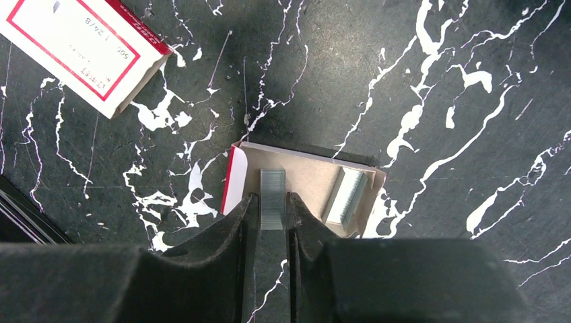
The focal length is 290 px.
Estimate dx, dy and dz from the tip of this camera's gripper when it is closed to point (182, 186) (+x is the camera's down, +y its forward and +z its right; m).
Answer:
(-0.006, 0.003, -0.046)

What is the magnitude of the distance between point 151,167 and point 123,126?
0.078 feet

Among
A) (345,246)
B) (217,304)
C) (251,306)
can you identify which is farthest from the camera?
(251,306)

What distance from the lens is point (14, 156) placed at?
14.3cm

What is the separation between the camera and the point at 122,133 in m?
0.140

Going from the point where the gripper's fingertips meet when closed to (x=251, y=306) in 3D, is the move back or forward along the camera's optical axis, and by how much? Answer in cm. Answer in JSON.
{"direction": "forward", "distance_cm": 4.0}

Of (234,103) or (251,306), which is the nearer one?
(234,103)

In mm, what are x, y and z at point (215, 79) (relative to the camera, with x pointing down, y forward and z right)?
(-38, 131, -32)

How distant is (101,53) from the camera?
0.115m

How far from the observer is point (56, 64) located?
0.382ft

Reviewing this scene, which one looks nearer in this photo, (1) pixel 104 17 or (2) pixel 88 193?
(1) pixel 104 17

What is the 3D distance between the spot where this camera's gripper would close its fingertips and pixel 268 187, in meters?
0.006

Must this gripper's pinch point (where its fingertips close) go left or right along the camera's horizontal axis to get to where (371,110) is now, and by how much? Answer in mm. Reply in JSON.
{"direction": "right", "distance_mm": 49}

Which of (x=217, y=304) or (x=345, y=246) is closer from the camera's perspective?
(x=345, y=246)

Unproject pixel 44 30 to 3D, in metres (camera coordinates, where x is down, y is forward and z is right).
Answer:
(-0.052, 0.111, -0.093)

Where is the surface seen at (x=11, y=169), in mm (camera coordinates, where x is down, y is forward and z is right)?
(2, 145, -138)

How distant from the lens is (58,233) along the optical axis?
16.0cm

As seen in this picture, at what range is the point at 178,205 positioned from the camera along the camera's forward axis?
0.157 metres

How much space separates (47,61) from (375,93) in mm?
139

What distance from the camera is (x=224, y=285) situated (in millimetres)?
67

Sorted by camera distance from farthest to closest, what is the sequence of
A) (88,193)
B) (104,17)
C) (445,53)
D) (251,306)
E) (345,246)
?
(251,306) → (88,193) → (445,53) → (104,17) → (345,246)

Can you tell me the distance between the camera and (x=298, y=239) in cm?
8.5

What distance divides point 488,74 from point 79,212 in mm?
219

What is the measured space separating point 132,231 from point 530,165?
0.724ft

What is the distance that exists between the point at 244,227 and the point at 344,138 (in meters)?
0.072

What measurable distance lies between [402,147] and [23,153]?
188 mm

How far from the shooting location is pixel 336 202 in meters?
0.155
